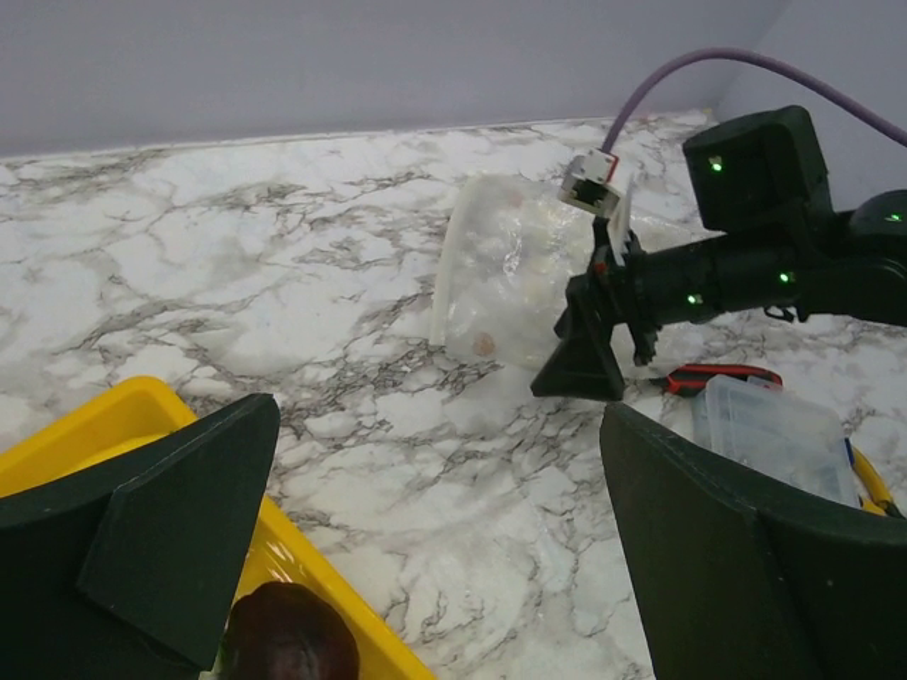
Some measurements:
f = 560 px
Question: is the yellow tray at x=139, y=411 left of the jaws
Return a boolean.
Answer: True

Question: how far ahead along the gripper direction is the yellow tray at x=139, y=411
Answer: 4.7 in.

